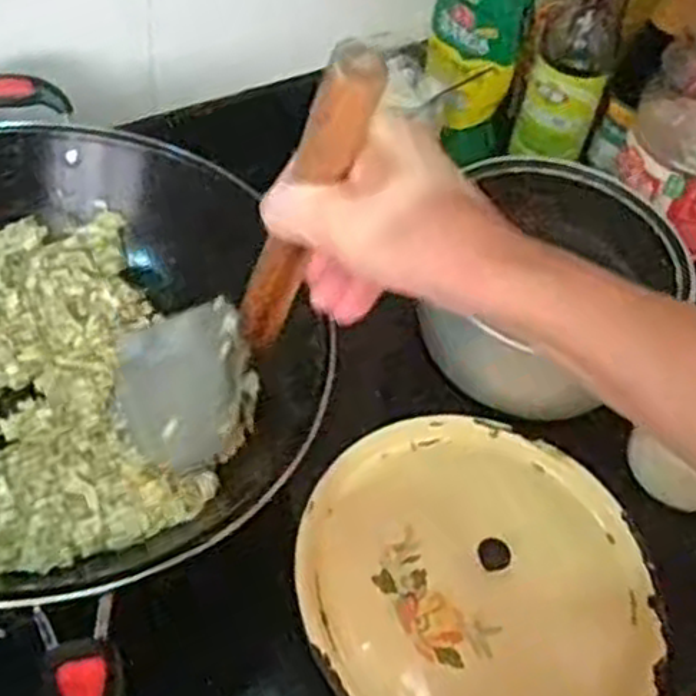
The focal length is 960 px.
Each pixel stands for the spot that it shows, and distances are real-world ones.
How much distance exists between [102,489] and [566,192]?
1.510 feet

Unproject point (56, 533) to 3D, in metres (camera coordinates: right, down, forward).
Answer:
(-0.168, 0.105, 0.562)

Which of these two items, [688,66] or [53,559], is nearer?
[53,559]

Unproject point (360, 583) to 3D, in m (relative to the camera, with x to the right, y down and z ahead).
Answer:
(0.008, 0.158, 0.676)

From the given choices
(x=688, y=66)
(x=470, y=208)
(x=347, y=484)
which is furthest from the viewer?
(x=688, y=66)

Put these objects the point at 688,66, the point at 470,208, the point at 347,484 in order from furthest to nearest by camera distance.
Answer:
the point at 688,66
the point at 347,484
the point at 470,208

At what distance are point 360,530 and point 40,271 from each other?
0.292 metres

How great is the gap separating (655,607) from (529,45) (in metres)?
0.477

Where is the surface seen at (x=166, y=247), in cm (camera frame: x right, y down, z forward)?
(-13.3, -7.5, 69.7)

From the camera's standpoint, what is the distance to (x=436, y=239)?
0.394 metres

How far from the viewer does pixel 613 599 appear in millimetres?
701

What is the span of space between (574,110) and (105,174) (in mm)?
429

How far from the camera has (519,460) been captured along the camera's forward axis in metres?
0.753

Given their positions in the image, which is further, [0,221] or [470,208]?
[0,221]

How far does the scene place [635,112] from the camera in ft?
2.850

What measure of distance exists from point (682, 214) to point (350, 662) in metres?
0.456

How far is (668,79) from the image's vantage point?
801mm

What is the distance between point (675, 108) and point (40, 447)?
0.574 m

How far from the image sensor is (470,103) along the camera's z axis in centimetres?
88.0

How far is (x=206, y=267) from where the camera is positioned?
69.8cm

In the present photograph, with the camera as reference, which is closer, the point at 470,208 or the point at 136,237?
the point at 470,208

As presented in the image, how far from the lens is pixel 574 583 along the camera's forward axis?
711 millimetres

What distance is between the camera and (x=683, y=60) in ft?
2.592
